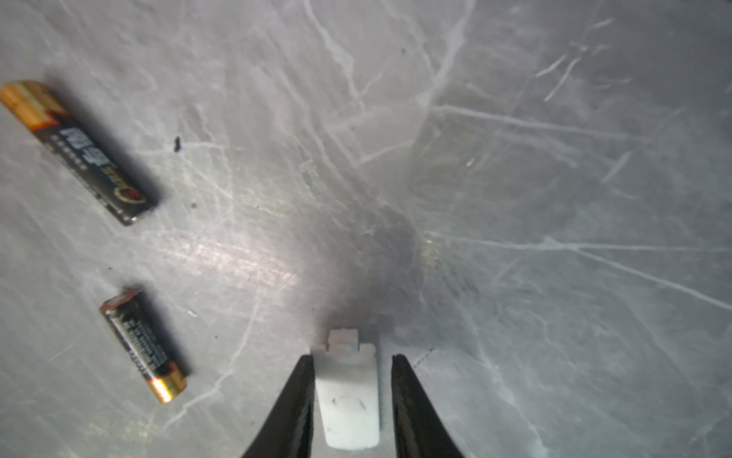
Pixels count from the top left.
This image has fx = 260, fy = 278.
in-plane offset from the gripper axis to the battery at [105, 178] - left: 7 cm and up: 6 cm
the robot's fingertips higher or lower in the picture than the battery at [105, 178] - lower
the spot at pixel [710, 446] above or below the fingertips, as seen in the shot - below
